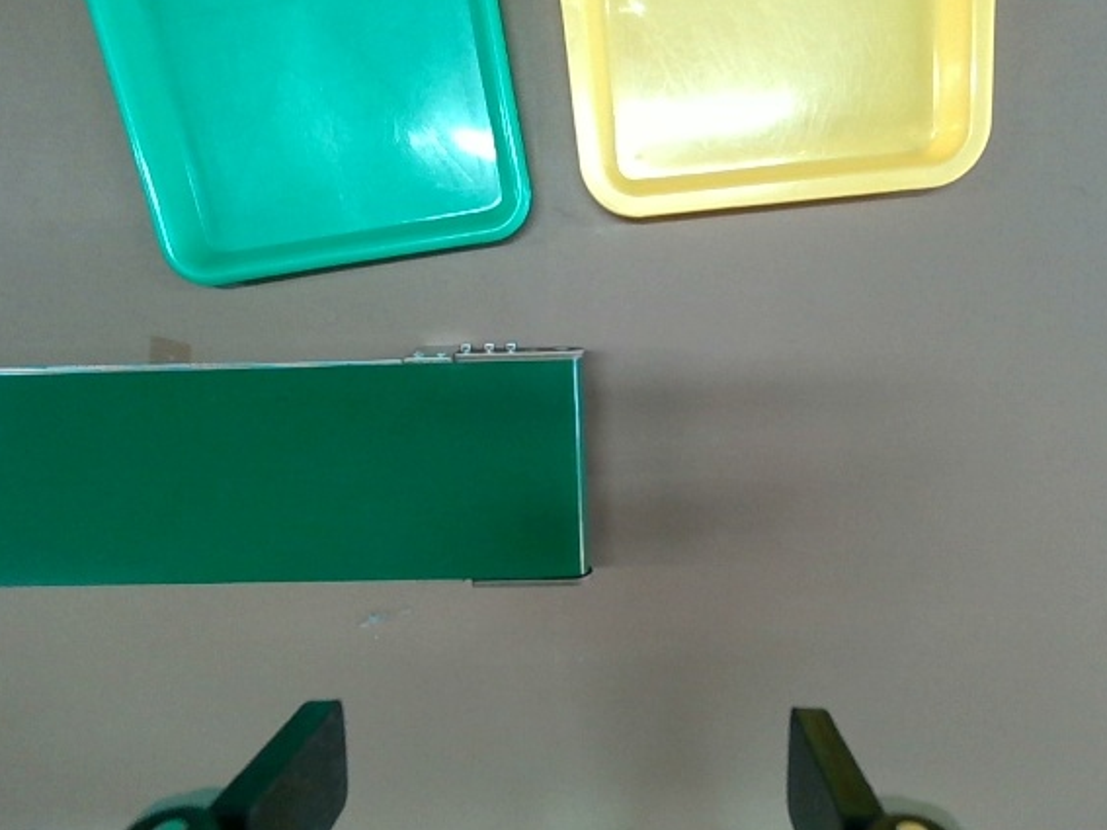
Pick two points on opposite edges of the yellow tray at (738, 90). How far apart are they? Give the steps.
True span ≈ 26.7 cm
Opposite edges: (573, 97), (990, 97)
Span in pixels = 990 - 573 = 417 px
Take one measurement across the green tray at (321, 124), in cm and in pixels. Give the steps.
True span ≈ 25.0 cm
Opposite edges: (129, 135), (509, 74)
Span in pixels = √((509 - 129)² + (135 - 74)²) = 385 px
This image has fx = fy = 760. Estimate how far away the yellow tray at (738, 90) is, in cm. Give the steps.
Distance from the camera = focal length · true span / span in pixels = 760 · 26.7 / 417 = 48.7 cm
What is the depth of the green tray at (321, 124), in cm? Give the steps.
Distance from the camera = focal length · true span / span in pixels = 760 · 25.0 / 385 = 49.4 cm
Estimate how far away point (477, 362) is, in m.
0.48
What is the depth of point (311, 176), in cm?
51.6
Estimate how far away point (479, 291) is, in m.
0.54
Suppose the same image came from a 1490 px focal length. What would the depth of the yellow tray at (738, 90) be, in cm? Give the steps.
Distance from the camera = focal length · true span / span in pixels = 1490 · 26.7 / 417 = 95.4 cm
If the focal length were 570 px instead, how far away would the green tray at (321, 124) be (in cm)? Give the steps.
Distance from the camera = focal length · true span / span in pixels = 570 · 25.0 / 385 = 37.0 cm
